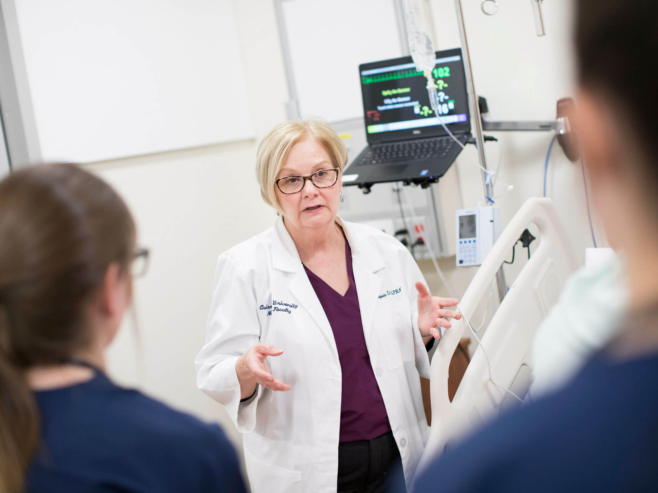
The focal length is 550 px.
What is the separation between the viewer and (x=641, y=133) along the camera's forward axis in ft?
1.23

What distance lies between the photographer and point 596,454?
1.14ft

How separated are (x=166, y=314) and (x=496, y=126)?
164cm

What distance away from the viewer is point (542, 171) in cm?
243

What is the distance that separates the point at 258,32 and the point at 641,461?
117 inches

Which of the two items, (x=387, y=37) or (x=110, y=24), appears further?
(x=387, y=37)

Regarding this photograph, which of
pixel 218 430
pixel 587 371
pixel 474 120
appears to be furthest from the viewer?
pixel 474 120

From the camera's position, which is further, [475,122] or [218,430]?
[475,122]

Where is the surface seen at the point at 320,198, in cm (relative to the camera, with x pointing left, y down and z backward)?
(3, -15, -166)

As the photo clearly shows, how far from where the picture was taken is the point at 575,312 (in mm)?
448

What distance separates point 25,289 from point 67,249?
61 mm

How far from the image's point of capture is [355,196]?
9.55 ft

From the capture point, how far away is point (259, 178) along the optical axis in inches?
68.0

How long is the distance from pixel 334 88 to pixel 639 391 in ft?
8.92

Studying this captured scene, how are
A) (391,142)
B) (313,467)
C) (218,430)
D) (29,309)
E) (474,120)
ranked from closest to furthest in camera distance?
(29,309) → (218,430) → (313,467) → (474,120) → (391,142)

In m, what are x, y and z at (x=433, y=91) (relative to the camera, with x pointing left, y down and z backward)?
(-0.40, -0.60, -2.11)

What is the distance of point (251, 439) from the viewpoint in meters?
1.62

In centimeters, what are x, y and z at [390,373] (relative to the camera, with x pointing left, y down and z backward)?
(-18, 37, -158)

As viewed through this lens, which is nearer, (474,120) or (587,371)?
(587,371)

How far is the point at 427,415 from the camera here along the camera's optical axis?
8.19ft

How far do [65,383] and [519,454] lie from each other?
1.73ft

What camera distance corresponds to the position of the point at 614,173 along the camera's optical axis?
0.40m

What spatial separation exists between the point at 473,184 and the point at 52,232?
230 centimetres
